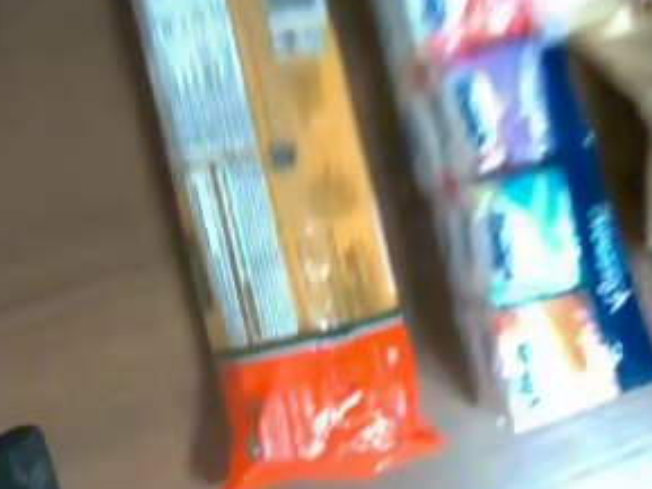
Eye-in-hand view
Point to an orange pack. (256,201)
